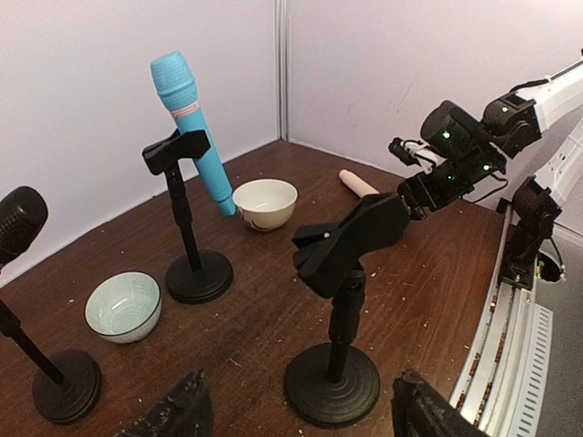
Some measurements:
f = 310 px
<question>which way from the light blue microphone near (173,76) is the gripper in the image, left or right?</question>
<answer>right</answer>
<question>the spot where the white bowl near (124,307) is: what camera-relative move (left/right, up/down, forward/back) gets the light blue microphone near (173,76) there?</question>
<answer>11.7 cm left; 27.1 cm down; 10.2 cm forward</answer>
